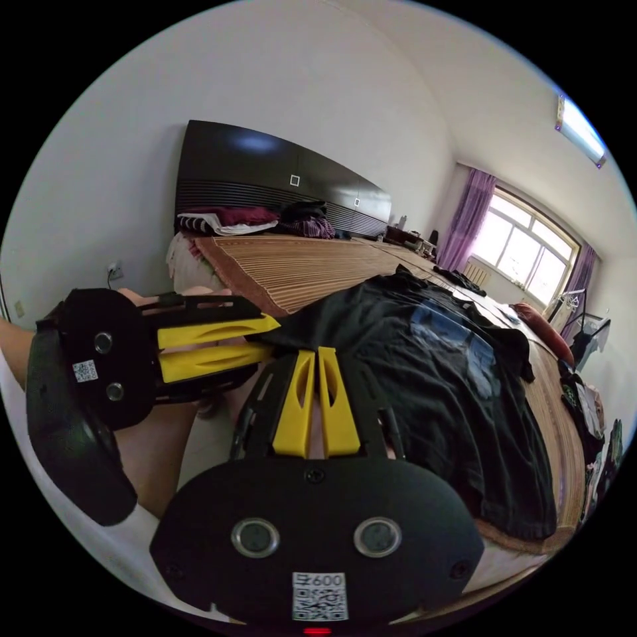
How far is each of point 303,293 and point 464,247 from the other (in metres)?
4.655

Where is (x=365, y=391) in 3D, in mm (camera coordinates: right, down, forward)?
(23, 30, 81)

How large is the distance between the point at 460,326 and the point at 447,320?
0.049 m

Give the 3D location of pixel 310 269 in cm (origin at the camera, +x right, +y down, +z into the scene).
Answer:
(-1.4, -16.0, 51.5)

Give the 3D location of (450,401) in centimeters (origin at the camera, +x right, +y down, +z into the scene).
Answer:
(18.5, 10.4, 20.7)

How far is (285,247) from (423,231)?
3.789 m

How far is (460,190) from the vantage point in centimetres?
282.9

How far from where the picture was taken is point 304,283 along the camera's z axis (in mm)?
424

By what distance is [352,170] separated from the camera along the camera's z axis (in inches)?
52.47

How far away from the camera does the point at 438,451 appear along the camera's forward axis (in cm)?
15.8

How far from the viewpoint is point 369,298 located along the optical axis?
1.412 feet

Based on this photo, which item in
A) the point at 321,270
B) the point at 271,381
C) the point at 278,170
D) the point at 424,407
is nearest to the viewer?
the point at 271,381

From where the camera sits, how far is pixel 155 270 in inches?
34.62

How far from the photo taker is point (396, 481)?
40 millimetres

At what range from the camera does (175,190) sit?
2.255 ft

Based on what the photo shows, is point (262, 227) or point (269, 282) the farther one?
point (262, 227)

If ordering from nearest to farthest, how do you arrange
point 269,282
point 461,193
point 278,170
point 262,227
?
1. point 269,282
2. point 262,227
3. point 278,170
4. point 461,193

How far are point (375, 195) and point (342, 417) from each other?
229.7cm

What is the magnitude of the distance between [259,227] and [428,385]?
0.795 m

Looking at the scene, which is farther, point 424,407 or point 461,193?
point 461,193

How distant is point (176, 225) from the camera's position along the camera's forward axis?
2.358 ft

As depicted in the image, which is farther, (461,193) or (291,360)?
(461,193)

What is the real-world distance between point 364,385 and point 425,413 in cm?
17.3
